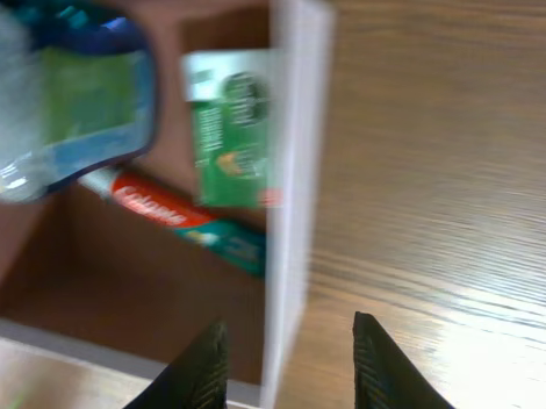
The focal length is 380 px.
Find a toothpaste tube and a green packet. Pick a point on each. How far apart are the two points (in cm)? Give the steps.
Toothpaste tube: pixel (217, 234), depth ≈ 25.3 cm
Green packet: pixel (228, 76), depth ≈ 19.8 cm
Offset across the image ≈ 8.9 cm
Depth offset = 25.3 - 19.8 = 5.5 cm
Total distance = √(offset across the image² + depth offset²) = √(8.9² + 5.5²) = 10.5 cm
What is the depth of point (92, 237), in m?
0.295
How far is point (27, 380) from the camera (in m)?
0.391
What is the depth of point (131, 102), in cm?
20.9
